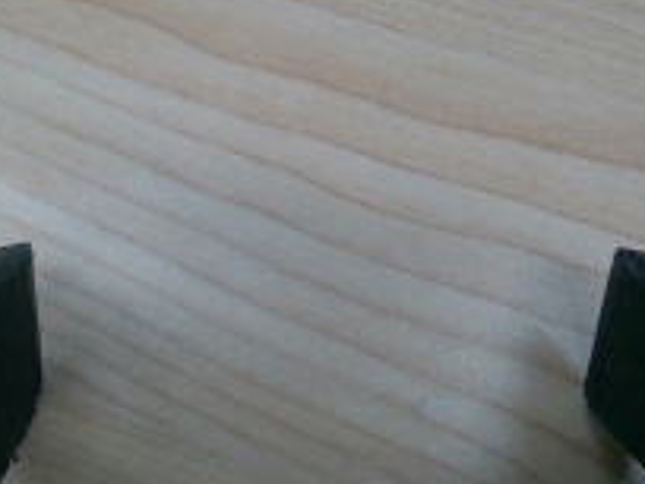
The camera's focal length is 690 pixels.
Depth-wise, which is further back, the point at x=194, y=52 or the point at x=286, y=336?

The point at x=194, y=52 is the more distant one.

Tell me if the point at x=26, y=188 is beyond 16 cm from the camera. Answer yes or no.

no

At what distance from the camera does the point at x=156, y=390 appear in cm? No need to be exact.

The depth is 10 cm.

